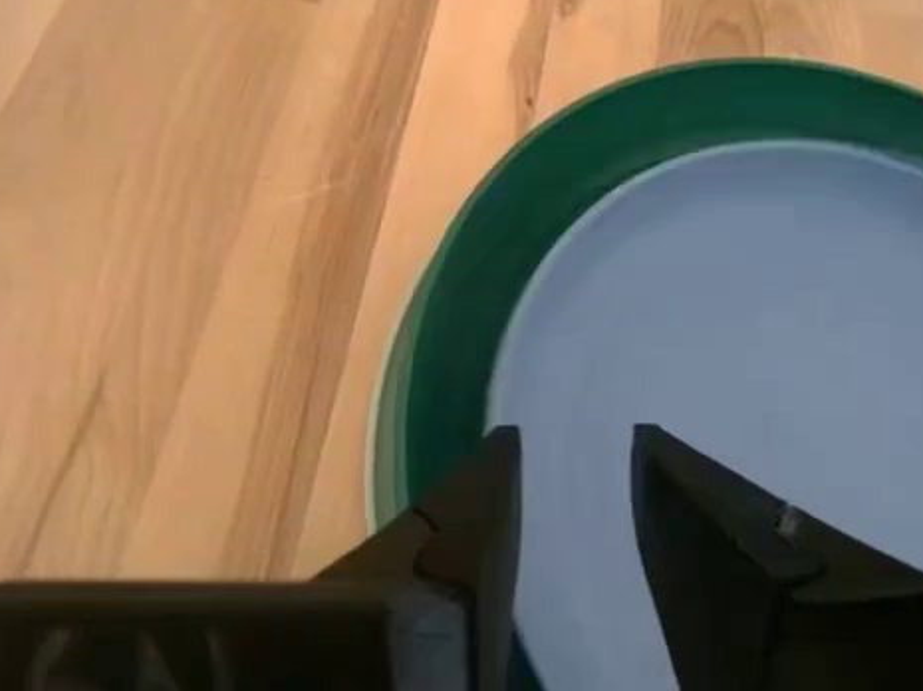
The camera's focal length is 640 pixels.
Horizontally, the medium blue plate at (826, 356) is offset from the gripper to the right.
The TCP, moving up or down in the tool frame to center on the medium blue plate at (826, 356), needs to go 0.023 m down.
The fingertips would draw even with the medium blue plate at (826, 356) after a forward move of 0.101 m.
